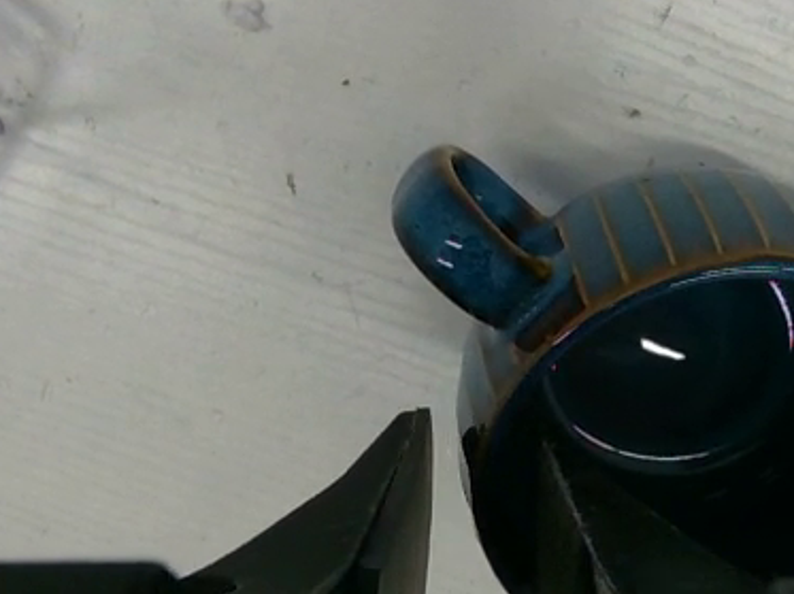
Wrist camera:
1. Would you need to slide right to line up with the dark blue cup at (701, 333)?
yes
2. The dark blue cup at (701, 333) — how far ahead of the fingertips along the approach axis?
around 24 mm
